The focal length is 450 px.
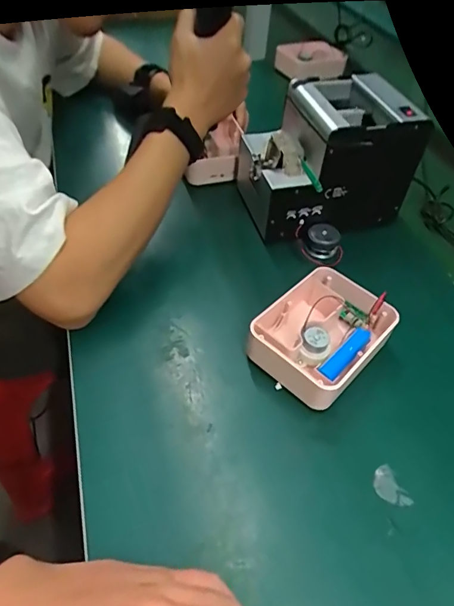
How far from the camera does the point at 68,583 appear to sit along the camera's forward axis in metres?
0.275

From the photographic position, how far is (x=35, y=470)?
35.95 inches

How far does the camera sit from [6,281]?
388 mm

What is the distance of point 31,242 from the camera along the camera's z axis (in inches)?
14.68

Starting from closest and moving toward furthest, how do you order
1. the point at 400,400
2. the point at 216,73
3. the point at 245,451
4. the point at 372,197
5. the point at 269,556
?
the point at 269,556 < the point at 245,451 < the point at 400,400 < the point at 216,73 < the point at 372,197

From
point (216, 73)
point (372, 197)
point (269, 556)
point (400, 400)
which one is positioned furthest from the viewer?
point (372, 197)

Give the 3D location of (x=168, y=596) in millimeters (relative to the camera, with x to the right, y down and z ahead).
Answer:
(-34, 171, 259)

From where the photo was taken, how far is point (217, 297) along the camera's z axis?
544 millimetres

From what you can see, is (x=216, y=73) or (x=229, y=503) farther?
(x=216, y=73)

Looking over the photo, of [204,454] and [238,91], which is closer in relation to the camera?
[204,454]

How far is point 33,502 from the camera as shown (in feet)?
3.114

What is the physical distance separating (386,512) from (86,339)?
322mm

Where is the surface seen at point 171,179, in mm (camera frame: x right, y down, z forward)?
(-58, -129, 465)

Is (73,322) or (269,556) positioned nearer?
(269,556)

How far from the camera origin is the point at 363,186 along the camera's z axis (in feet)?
1.718

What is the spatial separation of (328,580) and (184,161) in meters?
0.405

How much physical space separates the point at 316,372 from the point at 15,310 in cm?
35.8

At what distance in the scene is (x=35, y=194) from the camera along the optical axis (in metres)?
0.379

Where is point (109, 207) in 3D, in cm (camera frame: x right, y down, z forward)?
(-10.8, -8.8, 40.9)

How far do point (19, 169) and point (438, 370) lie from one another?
16.66 inches

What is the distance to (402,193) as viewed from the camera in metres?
0.544

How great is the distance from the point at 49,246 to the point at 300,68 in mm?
725

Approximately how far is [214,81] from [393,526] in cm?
45.2
